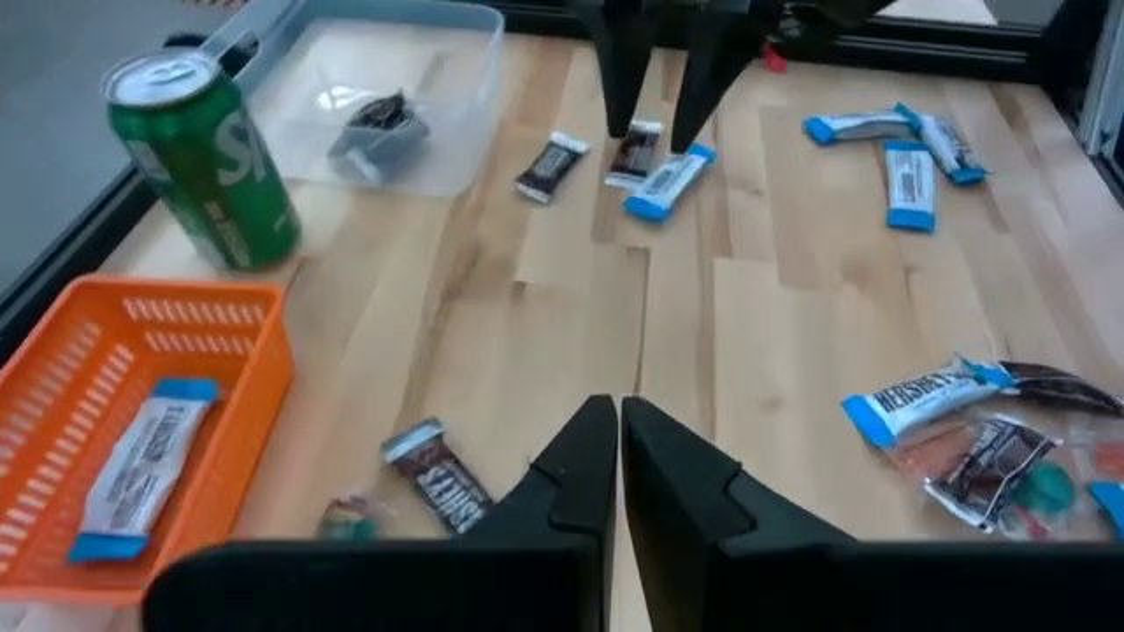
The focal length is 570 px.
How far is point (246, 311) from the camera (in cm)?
29.9
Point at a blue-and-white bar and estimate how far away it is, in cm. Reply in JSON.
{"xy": [143, 460], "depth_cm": 27.7}
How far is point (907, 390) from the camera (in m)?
0.32
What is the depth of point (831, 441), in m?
0.31
